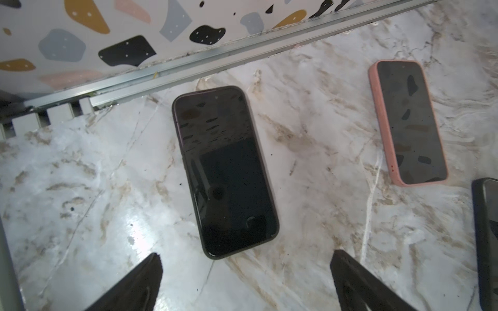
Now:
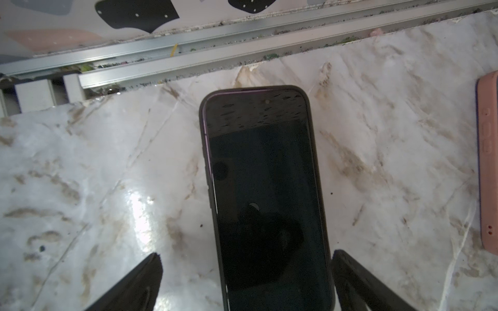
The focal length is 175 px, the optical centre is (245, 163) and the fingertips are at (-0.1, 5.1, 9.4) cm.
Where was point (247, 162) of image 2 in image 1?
[207, 138]
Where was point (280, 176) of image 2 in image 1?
[231, 145]
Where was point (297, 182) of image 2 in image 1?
[243, 148]
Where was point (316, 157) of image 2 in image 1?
[255, 130]
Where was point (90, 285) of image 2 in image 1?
[105, 231]
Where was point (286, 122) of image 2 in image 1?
[231, 109]
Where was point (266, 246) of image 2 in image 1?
[225, 193]
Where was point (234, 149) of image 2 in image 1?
[197, 130]
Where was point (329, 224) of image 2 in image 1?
[272, 176]
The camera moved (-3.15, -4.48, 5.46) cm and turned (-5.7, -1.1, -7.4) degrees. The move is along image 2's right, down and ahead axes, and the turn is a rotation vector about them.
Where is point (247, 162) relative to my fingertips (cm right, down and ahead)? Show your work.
In image 1: (207, 138)
Lens distortion: small
With the camera's turn undone = (207, 138) rotated by (5.7, 1.1, 7.4) degrees = (214, 116)
Parallax in y = 116 − 162 = -46 px
Pixels from centre = 116 − 163 = -47 px
Depth = (focal length × move down − pixels from centre × move ahead) / parallax = (175 × (-4.48) − (-47) × 5.46) / (-46) = (-784 − (-256.62)) / (-46) = -527.38 / (-46) = 11.5 cm
Right of the camera = (x − centre x) × depth / focal length = (247 − 245) × 11.5 / 175 = 0.1 cm
Down from the camera = (y − centre y) × depth / focal length = (162 − 163) × 11.5 / 175 = -0.1 cm
Offset = (right, down, depth) − fingertips = (0.1, -0.1, 11.5) − (-0.1, 5.1, 9.4) = (0.2, -5.2, 2.1) cm
If I closed now, would that point be between the fingertips? no
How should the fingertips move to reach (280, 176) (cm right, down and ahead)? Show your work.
In image 1: (231, 145)
Lens distortion: small
With the camera's turn undone = (231, 145) rotated by (5.7, 1.1, 7.4) degrees = (238, 126)
Parallax in y = 126 − 176 = -50 px
Pixels from centre = 126 − 163 = -37 px
Depth = (focal length × move down − pixels from centre × move ahead) / parallax = (175 × (-4.48) − (-37) × 5.46) / (-50) = (-784 − (-202.02)) / (-50) = -581.98 / (-50) = 11.6 cm
Right of the camera = (x − centre x) × depth / focal length = (280 − 245) × 11.6 / 175 = 2.3 cm
Down from the camera = (y − centre y) × depth / focal length = (176 − 163) × 11.6 / 175 = 0.9 cm
Offset = (right, down, depth) − fingertips = (2.3, 0.9, 11.6) − (-0.1, 5.1, 9.4) = (2.4, -4.2, 2.2) cm
If I closed now, would that point be between the fingertips? no
